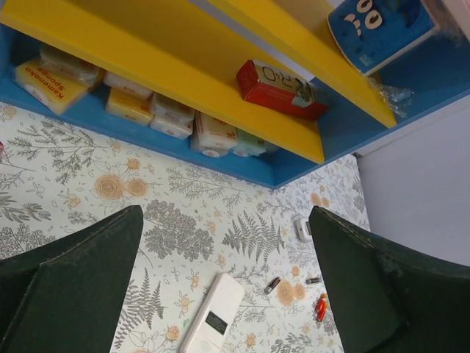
[request] Along the direction of approach, how far does the remote at (209,329) lie ahead of the tips?
[reply] approximately 1.4cm
[request] how far do the fingers have to go forward to get to the red toothpaste box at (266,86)
[reply] approximately 29.7cm
[request] Is the gripper to the left of the red toothpaste box in the image? Yes or no?
[reply] yes
[request] distance left right from fingers to the remote at (209,329)?
[reply] left by 2.6cm
